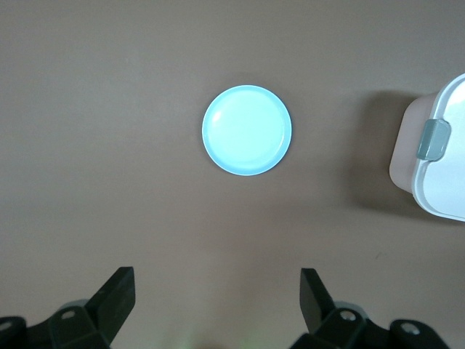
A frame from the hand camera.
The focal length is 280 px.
teleop here, will the blue plate fit between the pads at 260 mm open? Answer yes or no.
yes
What depth would a depth sensor at the camera report for the blue plate, in mm?
594 mm, roughly.
